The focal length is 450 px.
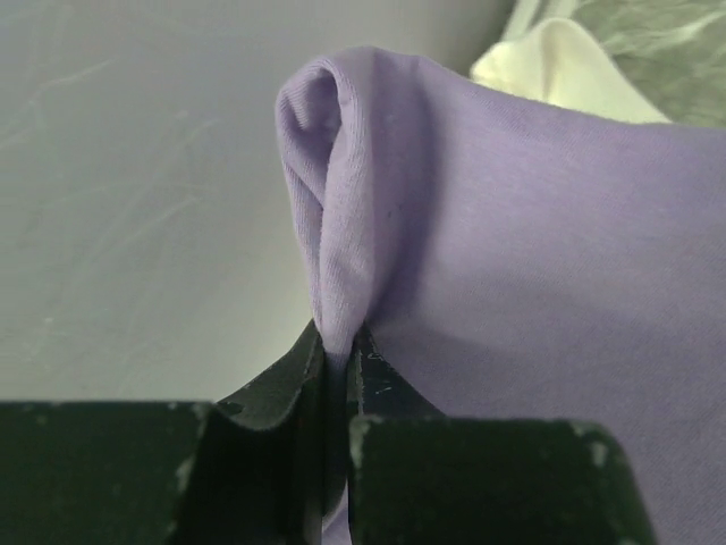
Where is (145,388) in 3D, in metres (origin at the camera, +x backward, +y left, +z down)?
(-0.199, 0.097, 0.051)

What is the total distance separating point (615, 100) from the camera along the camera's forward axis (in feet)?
0.51

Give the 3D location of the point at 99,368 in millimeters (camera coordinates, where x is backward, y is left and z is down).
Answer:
(-177, 106, 37)

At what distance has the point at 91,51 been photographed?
0.400 feet

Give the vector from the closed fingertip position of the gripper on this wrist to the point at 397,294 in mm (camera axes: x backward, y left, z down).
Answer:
(0, -18, -11)

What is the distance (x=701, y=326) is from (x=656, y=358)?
1.5 cm

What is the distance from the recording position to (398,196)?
0.14 meters

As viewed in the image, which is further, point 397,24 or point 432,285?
point 397,24

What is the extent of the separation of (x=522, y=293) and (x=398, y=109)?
7.0 centimetres

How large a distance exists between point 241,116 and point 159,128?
0.03 meters

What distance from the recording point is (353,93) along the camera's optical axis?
119mm

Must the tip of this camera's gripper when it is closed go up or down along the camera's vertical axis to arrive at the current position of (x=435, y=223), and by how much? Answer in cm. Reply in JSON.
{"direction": "up", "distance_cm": 3.5}

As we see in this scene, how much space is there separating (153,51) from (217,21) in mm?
22

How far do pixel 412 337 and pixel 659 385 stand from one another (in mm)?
71

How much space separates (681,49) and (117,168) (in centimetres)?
19.2

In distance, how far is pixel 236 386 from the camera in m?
0.24

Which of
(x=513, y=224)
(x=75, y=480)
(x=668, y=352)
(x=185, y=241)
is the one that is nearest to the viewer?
(x=75, y=480)

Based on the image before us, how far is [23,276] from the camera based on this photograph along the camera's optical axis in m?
0.14

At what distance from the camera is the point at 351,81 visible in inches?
4.73

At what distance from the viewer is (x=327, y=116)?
5.14 inches

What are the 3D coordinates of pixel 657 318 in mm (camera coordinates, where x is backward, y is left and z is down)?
(-129, -87, 13)

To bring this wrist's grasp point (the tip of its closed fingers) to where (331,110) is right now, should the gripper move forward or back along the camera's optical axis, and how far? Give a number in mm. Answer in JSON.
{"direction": "back", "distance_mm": 19}

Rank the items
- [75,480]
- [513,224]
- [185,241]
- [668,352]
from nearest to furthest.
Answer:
[75,480] < [668,352] < [513,224] < [185,241]

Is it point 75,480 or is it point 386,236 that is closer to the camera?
point 75,480

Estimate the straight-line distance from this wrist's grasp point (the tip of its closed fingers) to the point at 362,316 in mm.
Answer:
20

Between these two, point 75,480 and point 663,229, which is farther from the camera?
point 663,229

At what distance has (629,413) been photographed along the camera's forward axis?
122 mm
